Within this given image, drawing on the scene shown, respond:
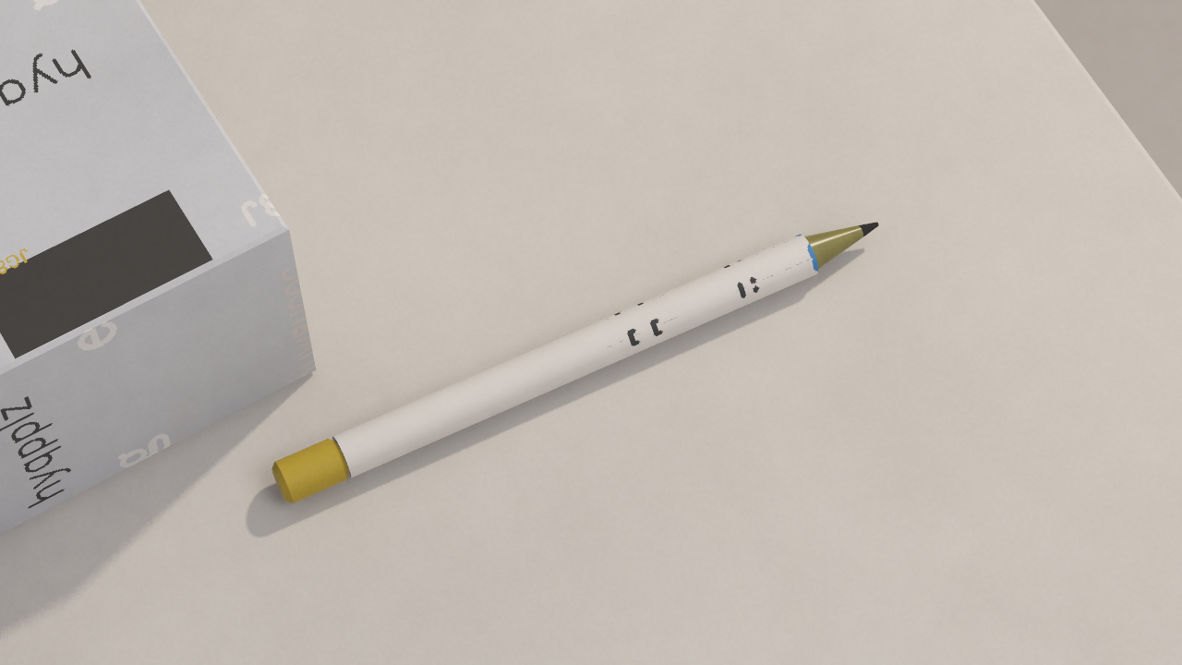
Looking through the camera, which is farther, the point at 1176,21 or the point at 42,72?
the point at 1176,21

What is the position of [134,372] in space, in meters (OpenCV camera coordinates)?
(-0.084, 0.007, 0.486)

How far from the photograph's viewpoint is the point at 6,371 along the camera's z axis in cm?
46.2

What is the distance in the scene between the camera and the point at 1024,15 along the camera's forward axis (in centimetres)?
56.6

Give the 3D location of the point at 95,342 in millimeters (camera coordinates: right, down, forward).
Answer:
(-88, 2, 471)

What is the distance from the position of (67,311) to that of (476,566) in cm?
9.2

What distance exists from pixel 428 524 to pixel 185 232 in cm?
7.6

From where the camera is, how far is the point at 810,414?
1.700 ft

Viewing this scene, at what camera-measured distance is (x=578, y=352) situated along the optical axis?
0.52 meters

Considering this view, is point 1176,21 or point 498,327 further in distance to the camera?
point 1176,21

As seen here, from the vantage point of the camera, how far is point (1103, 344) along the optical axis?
526 millimetres

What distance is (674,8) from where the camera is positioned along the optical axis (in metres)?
0.57

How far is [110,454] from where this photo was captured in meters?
0.50

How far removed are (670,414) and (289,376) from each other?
75 millimetres

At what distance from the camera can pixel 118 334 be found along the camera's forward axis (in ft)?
1.55

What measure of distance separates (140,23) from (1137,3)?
4.115 feet

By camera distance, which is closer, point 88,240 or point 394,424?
point 88,240
